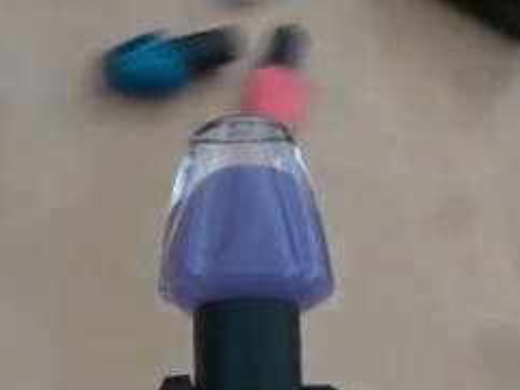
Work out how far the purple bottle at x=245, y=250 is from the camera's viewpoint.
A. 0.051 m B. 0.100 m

B

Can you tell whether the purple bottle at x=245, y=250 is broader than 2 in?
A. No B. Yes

A

